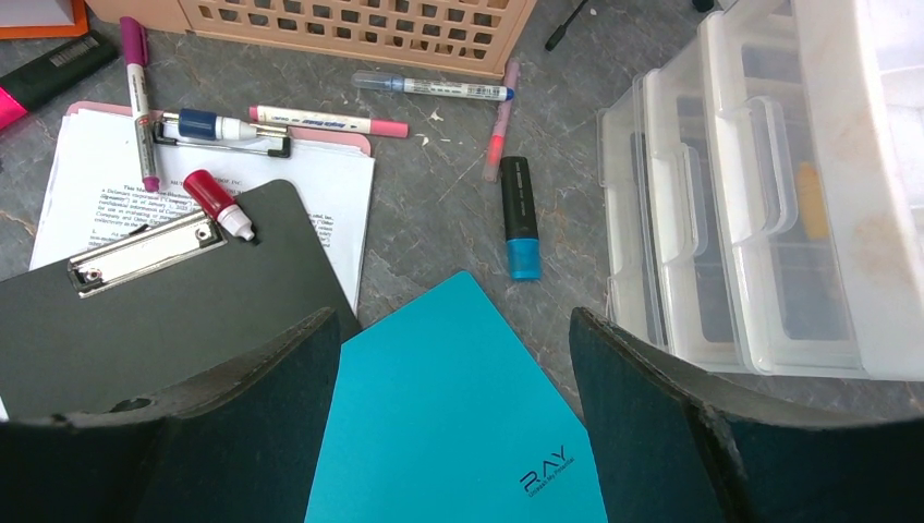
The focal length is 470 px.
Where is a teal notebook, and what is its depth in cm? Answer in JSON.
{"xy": [457, 446], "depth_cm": 32.2}
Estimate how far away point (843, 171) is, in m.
0.214
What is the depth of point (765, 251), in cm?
26.7
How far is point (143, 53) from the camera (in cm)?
35.4
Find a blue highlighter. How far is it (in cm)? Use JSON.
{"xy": [521, 228], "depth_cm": 38.2}
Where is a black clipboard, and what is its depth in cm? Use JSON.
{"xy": [123, 318], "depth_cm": 31.8}
